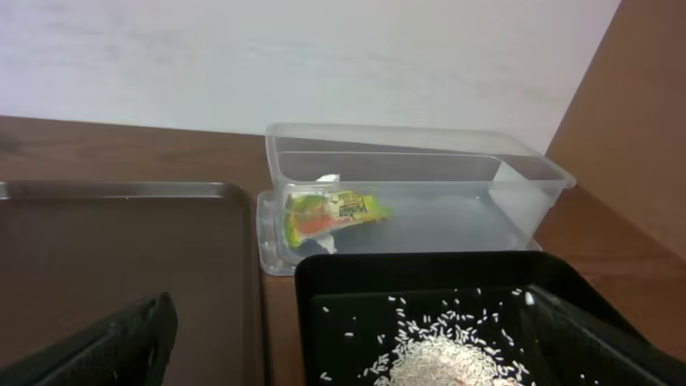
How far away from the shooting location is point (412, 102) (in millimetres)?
607

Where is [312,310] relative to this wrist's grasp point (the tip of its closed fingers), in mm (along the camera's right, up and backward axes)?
(-23, -67, -204)

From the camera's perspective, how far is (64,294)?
0.277 m

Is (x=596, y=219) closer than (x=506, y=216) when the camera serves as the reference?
No

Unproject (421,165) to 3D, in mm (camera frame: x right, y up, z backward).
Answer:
(108, 34, -461)

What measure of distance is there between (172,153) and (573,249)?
0.563 meters

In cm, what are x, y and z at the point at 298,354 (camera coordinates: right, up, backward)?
(-3.1, -12.4, -26.4)

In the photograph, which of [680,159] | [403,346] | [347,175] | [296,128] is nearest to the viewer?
[403,346]

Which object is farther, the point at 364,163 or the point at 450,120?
the point at 450,120

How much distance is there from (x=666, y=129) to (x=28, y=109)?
3.120ft

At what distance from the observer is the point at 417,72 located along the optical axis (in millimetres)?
581

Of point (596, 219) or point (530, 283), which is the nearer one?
point (530, 283)

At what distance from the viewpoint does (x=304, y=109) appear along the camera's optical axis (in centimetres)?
59.0

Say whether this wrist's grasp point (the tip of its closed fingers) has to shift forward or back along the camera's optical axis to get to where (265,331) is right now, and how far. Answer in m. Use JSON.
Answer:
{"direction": "forward", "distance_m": 0.181}

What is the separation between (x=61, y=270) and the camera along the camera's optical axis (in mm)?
296

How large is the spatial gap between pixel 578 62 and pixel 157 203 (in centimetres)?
70.6

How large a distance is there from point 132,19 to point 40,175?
0.246m

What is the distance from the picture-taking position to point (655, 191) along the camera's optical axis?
1.643ft

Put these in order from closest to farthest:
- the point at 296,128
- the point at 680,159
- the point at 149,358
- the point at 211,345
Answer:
the point at 149,358 → the point at 211,345 → the point at 296,128 → the point at 680,159

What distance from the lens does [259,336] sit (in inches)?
10.64

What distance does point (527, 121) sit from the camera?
25.81 inches

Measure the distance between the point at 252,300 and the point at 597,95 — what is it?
65.4 cm

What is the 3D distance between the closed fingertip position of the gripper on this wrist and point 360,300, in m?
0.230

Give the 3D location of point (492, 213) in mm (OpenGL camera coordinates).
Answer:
(167, -25, -380)

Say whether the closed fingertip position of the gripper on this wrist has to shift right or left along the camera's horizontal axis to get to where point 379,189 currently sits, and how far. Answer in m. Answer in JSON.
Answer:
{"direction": "right", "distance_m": 0.038}

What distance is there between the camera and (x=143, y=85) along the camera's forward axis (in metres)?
0.538

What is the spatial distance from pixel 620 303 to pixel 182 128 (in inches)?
25.19
